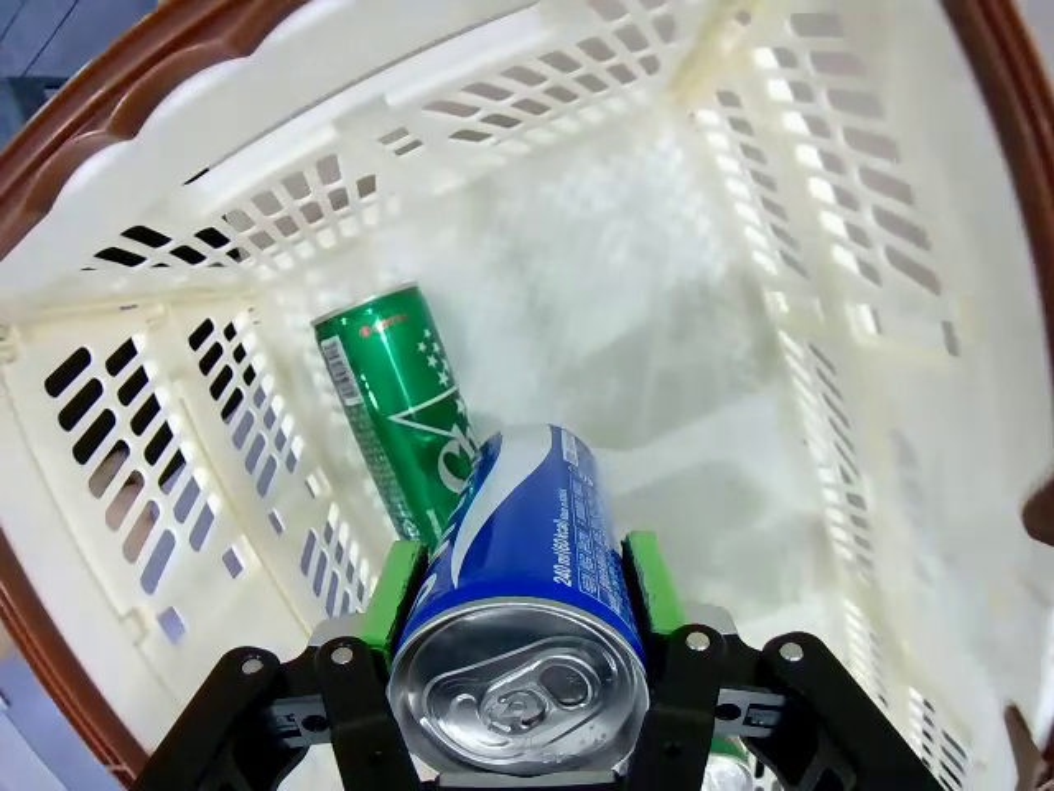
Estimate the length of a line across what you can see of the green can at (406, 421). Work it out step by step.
True span ≈ 4.8 cm
Edge pixels: (357, 441), (460, 400)
Span in pixels = √((460 - 357)² + (441 - 400)²) = 111 px
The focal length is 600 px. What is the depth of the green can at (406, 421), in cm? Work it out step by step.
Distance = focal length × true span / span in pixels = 600 × 4.8 / 111 = 25.9 cm
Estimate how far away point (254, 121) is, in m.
0.106
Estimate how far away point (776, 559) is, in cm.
30.3
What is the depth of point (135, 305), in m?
0.189
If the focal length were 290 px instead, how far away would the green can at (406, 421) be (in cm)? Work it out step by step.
Distance = focal length × true span / span in pixels = 290 × 4.8 / 111 = 12.5 cm
